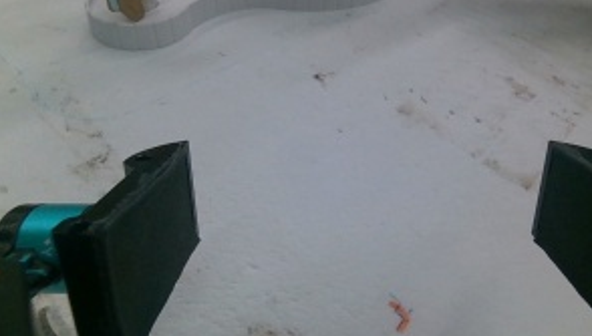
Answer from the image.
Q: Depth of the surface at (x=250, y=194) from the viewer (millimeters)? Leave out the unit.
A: 182
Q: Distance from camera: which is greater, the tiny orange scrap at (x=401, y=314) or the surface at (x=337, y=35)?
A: surface at (x=337, y=35)
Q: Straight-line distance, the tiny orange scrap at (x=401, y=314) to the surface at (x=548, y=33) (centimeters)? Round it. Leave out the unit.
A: 25
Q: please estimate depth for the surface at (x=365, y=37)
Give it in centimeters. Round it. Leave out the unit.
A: 27
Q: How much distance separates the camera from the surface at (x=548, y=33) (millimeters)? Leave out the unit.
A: 294
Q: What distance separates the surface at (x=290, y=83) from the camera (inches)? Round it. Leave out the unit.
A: 9
